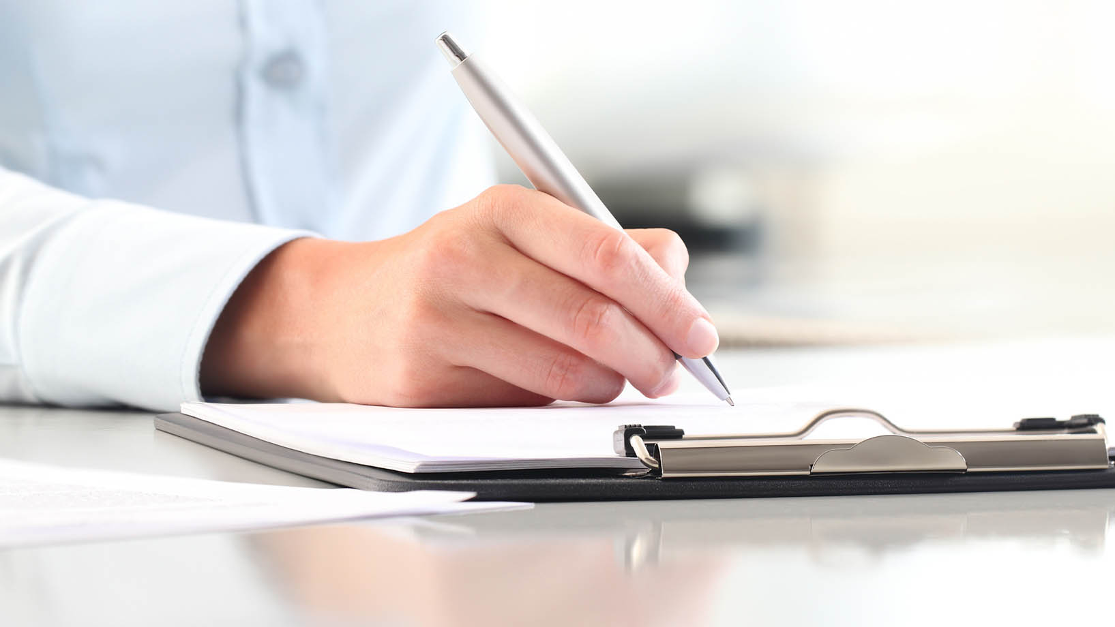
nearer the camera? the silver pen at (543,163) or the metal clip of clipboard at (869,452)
metal clip of clipboard

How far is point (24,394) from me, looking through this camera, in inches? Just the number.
23.4

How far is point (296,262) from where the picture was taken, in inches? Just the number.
21.9

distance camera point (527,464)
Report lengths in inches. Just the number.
14.6

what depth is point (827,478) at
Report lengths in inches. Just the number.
14.8

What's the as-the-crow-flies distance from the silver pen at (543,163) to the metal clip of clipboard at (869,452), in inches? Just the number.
5.9

